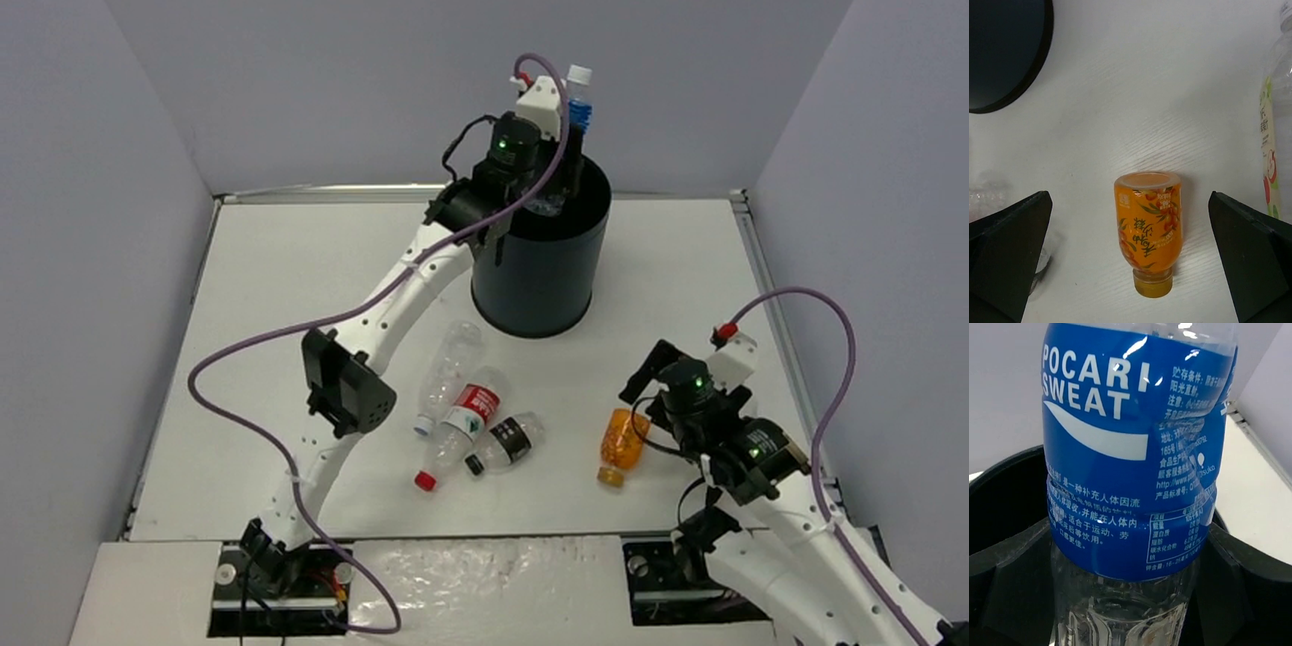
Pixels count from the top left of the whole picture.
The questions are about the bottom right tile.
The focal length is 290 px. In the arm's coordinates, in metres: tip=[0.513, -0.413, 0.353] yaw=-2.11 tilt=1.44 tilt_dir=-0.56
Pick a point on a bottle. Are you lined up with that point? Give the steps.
Bottle: at (1129, 443)
Spot straight below the gripper: (1129, 516)
Error right in the image ≈ -0.011 m
Error up in the image ≈ -0.016 m, after correcting for the viewing angle (in raw pixels, the point is above the landing spot)
Image right, in the arm's axes = (cos(yaw), sin(yaw)) = (cos(-2.11), sin(-2.11)) = (-0.513, -0.858)
Image up, in the arm's axes = (-sin(yaw), cos(yaw)) = (0.858, -0.513)
Move = error right × image right + error up × image up = -0.011 × (-0.513, -0.858) + (-0.016) × (0.858, -0.513) = (-0.008, 0.018) m
New position = tip + move = (0.513, -0.413) + (-0.008, 0.018) = (0.505, -0.395) m
Distance to move = √((-0.008)² + 0.018²) = 0.01970 m
Lined up (within 0.02 m)? 0.01970 < 0.02, so yes
